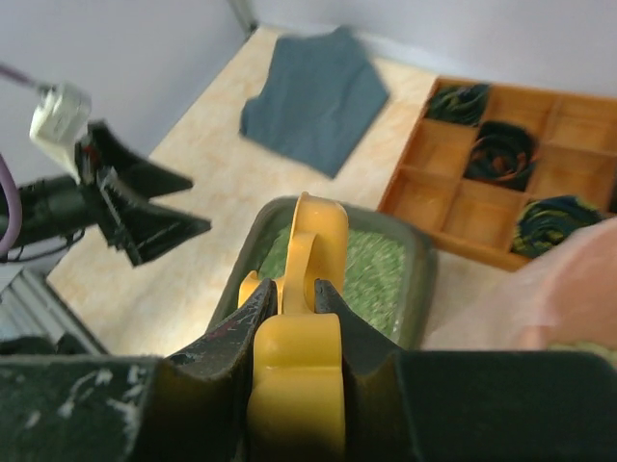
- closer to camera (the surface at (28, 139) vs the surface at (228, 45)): The surface at (28, 139)
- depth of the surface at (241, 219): 647 mm
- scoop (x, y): (310, 242)
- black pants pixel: Black pants not found
